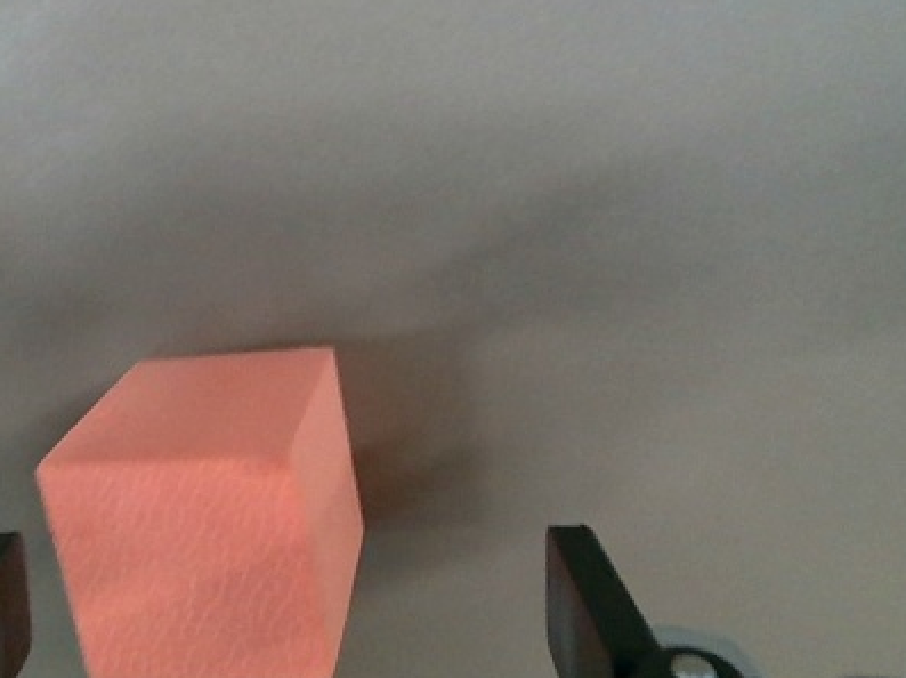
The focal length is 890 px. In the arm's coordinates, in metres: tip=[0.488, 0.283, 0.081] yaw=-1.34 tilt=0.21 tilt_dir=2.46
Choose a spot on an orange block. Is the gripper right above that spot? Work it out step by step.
Orange block: at (206, 521)
Spot straight below the gripper: (358, 357)
Error right in the image ~ -0.025 m
Error up in the image ~ -0.015 m
Image right, in the arm's axes = (cos(yaw), sin(yaw)) = (cos(-1.34), sin(-1.34)) = (0.229, -0.973)
Image up, in the arm's axes = (-sin(yaw), cos(yaw)) = (0.973, 0.229)
Move = error right * image right + error up * image up = -0.025 * (0.229, -0.973) + (-0.015) * (0.973, 0.229) = (-0.020, 0.021) m
New position = tip + move = (0.488, 0.283) + (-0.020, 0.021) = (0.468, 0.304) m
Distance to move = sqrt((-0.020)**2 + 0.021**2) = 0.029 m
Lined up (within 0.02 m)? 0.029 >= 0.02, so no
